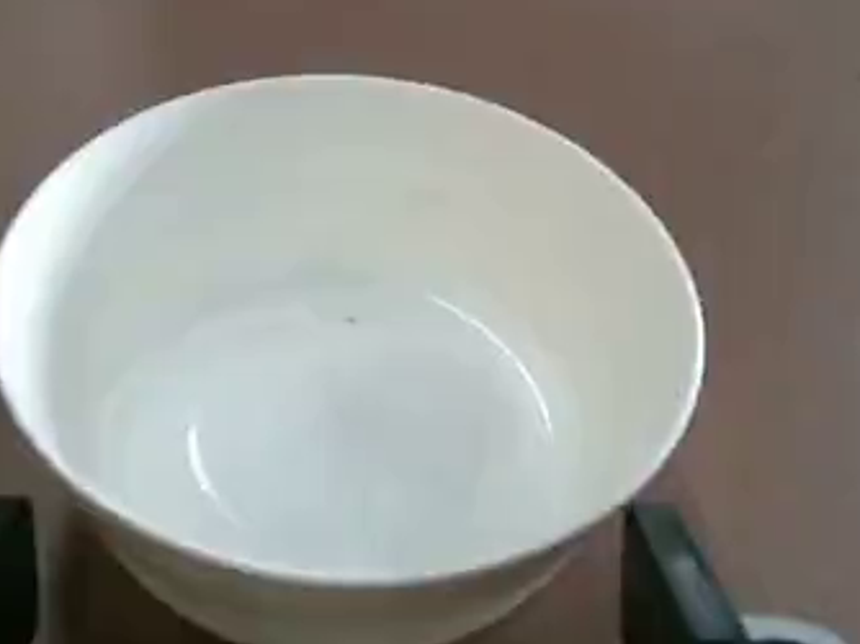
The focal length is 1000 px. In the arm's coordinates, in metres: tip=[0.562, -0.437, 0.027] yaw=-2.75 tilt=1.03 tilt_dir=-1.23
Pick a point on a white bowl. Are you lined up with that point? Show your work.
White bowl: at (346, 359)
Where the gripper would land if lowered vertically: (330, 611)
Error right in the picture: about 0.000 m
Error up in the picture: about 0.053 m
Picture right, in the arm's axes = (cos(yaw), sin(yaw)) = (cos(-2.75), sin(-2.75)) = (-0.924, -0.382)
Picture up, in the arm's axes = (-sin(yaw), cos(yaw)) = (0.382, -0.924)
Move = error right * picture right + error up * picture up = 0.000 * (-0.924, -0.382) + 0.053 * (0.382, -0.924) = (0.020, -0.049) m
Target = tip + move = (0.562, -0.437) + (0.020, -0.049) = (0.582, -0.486) m
Length of the move = sqrt(0.020^2 + (-0.049)^2) = 0.053 m
Lined up (within 0.02 m)? 0.053 >= 0.02, so no
